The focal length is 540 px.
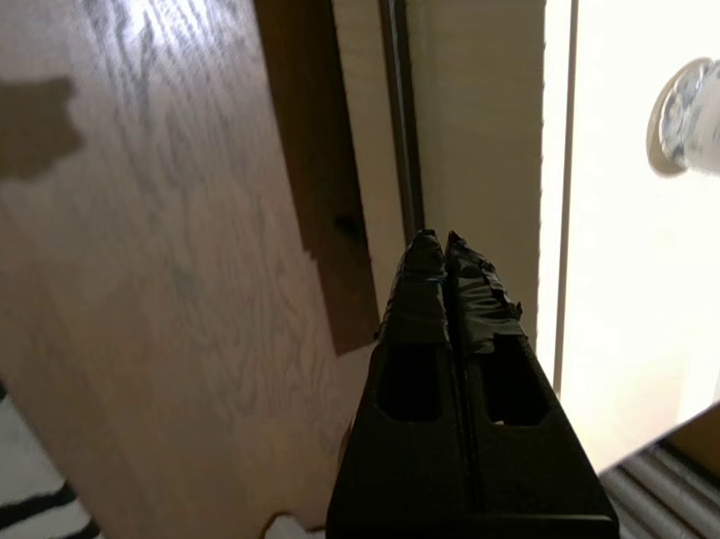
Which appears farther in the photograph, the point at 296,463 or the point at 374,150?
the point at 296,463

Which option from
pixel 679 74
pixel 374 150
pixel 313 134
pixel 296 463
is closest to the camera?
pixel 679 74

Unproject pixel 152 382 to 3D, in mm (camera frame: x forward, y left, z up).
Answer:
(730, 272, -150)

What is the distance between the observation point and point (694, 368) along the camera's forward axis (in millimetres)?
494

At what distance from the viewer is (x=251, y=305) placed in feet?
2.46

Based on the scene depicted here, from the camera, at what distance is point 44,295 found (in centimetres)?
63.4

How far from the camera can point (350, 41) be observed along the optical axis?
1.692ft

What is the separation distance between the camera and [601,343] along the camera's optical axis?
1.349ft

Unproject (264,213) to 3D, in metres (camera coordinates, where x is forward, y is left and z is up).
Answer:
(0.711, 0.122, 0.072)

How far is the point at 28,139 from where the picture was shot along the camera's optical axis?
57.5 centimetres

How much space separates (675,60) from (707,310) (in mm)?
243

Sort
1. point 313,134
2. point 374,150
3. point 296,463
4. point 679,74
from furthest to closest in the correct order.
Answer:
point 296,463
point 313,134
point 374,150
point 679,74

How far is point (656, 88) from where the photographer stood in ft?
1.09

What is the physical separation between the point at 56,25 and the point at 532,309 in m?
0.53

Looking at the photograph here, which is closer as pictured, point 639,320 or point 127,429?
point 639,320

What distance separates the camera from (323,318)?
0.81 m

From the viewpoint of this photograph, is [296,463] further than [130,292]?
Yes

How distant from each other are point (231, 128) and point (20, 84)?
20.9 centimetres

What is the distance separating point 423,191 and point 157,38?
0.34m

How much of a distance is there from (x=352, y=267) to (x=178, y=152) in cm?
28.4

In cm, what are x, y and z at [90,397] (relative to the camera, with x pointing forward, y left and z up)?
(69.8, 33.9, -16.2)

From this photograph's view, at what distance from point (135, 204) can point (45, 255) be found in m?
0.11

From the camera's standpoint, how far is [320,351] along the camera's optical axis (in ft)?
2.71
